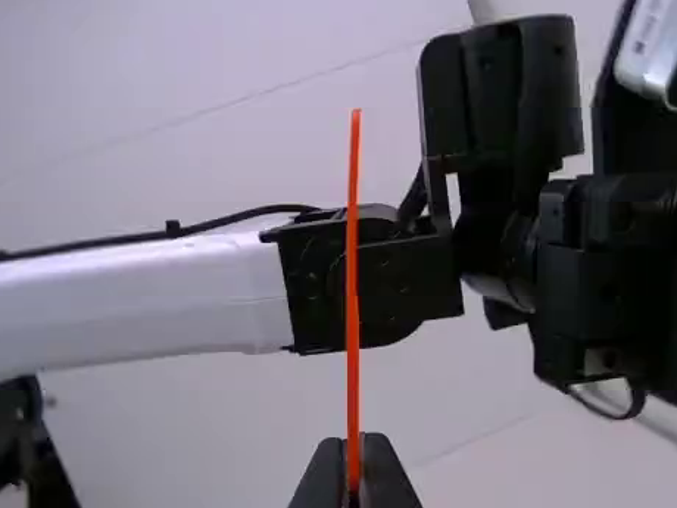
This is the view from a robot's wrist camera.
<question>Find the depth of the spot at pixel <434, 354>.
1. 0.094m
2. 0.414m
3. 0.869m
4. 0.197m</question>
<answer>3. 0.869m</answer>
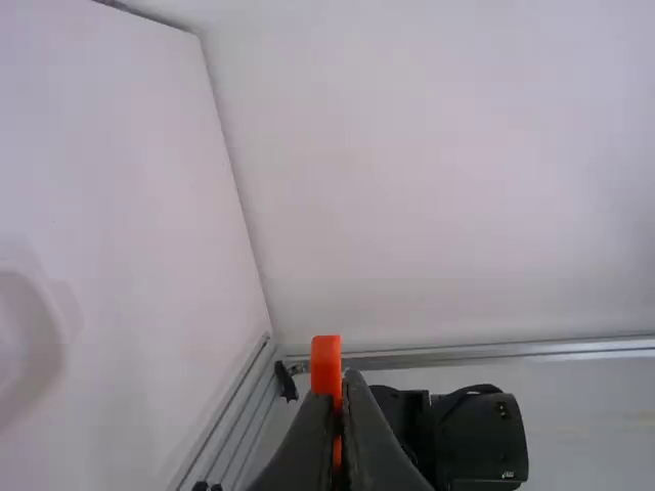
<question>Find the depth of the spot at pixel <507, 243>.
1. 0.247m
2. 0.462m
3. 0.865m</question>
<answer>3. 0.865m</answer>
